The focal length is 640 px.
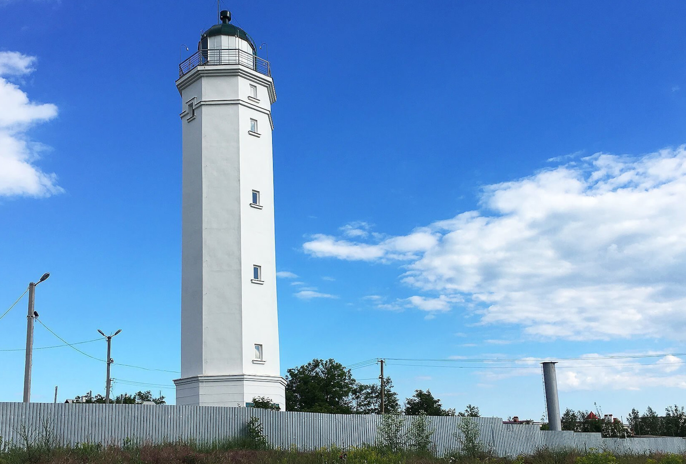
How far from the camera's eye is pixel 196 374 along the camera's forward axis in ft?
80.5

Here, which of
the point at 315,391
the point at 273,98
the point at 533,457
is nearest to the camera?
the point at 533,457

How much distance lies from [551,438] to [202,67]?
22.3 metres

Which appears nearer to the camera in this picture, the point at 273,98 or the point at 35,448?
the point at 35,448

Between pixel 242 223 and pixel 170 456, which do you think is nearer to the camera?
pixel 170 456

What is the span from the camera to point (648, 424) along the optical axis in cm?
4841

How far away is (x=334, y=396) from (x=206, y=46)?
21971 mm

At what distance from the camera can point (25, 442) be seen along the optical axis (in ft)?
55.8

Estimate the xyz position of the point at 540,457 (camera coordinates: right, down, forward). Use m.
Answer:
(6.25, 7.13, 20.10)

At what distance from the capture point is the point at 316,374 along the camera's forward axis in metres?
39.8

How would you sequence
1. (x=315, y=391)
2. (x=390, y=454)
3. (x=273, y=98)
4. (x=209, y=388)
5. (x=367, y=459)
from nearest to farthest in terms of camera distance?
(x=367, y=459)
(x=390, y=454)
(x=209, y=388)
(x=273, y=98)
(x=315, y=391)

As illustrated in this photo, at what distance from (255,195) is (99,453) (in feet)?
44.9

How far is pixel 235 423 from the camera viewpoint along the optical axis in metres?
20.9

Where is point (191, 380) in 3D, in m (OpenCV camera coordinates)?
(-5.78, 5.66, 24.60)

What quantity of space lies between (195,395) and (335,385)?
647 inches

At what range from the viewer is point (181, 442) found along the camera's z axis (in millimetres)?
18507

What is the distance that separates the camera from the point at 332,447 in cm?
1389

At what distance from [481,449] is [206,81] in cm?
1881

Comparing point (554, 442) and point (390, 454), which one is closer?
point (390, 454)

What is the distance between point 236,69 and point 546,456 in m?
19.7

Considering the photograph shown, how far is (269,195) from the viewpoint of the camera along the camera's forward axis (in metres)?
27.8

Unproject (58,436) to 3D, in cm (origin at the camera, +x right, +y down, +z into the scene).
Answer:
(-805, 579, 1835)

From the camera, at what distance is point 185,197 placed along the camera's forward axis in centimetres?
2713
